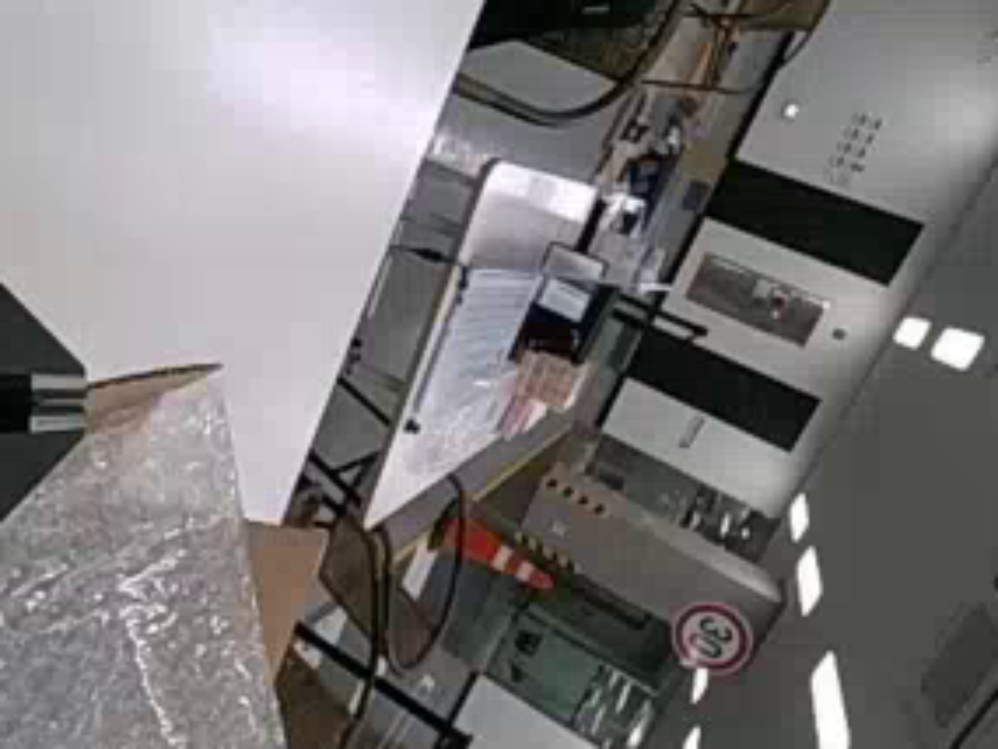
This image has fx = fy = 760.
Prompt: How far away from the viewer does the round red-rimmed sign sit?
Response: It's about 4.54 meters away.

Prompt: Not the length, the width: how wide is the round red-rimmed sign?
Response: About 0.43 meters, judging by the image.

